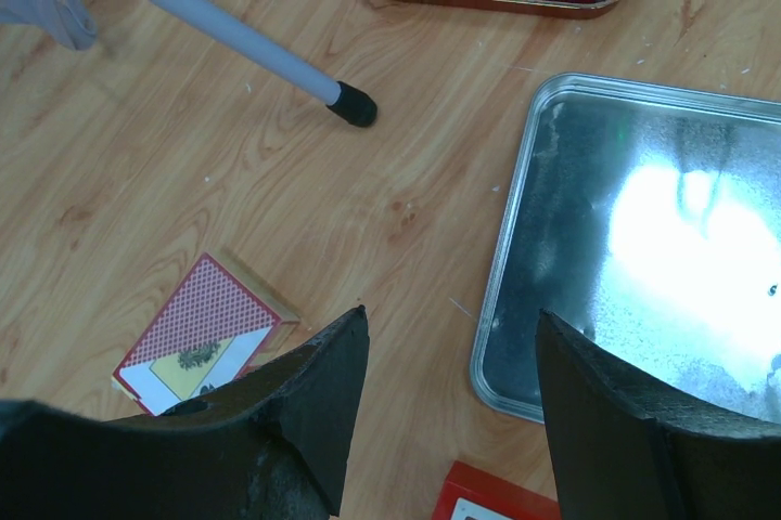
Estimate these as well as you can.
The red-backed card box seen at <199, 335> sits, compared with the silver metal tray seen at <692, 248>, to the left in the photo.
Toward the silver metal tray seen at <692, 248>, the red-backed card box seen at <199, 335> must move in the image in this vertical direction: up.
